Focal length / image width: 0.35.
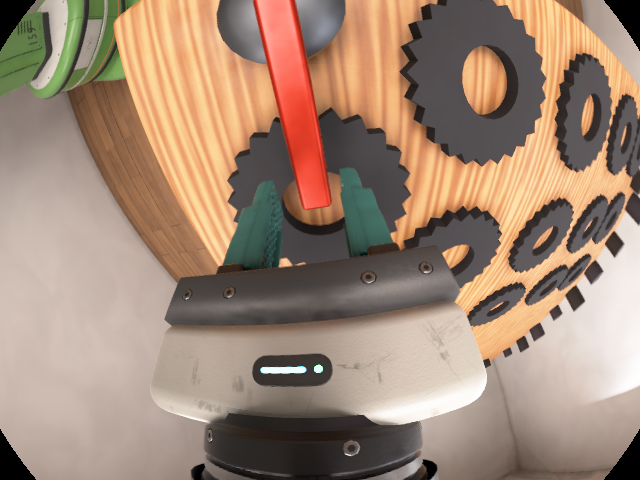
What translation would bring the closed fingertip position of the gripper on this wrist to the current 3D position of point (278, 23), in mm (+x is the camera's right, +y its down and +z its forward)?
(-16, -88, -68)

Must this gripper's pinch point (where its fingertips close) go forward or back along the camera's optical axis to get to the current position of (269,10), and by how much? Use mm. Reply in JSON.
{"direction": "back", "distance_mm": 75}

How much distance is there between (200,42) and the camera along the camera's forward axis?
4.60 inches

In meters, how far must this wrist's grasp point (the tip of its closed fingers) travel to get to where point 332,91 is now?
0.095

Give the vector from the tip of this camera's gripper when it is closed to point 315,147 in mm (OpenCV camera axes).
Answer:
(4, -28, -12)

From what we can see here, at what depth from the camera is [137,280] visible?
1.132 m

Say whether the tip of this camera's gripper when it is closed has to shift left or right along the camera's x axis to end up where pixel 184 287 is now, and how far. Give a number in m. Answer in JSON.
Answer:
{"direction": "left", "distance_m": 0.042}

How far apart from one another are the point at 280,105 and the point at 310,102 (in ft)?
0.060

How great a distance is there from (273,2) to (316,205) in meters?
0.146

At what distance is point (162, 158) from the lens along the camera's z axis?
0.188 meters

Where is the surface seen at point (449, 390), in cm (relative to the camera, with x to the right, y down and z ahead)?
(2.8, 3.3, 3.5)

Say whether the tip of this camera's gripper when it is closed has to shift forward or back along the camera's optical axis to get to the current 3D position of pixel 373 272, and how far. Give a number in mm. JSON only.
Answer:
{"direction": "back", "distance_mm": 86}

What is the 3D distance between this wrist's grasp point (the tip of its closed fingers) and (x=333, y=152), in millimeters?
57

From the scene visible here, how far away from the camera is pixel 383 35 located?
124 mm

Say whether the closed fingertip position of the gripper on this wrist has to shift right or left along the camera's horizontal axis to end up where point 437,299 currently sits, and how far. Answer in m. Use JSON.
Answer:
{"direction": "right", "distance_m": 0.039}

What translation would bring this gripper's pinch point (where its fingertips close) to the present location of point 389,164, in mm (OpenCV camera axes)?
(71, -36, 41)

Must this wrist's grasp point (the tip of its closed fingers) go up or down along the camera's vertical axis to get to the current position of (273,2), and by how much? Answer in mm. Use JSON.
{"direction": "up", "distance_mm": 98}

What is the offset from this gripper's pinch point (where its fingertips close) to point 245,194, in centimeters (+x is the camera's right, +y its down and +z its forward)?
(-6.5, -1.1, 5.7)

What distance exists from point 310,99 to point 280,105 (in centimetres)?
1.9

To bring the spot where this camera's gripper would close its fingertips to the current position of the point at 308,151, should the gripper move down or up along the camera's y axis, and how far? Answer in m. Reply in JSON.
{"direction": "up", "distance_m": 0.026}
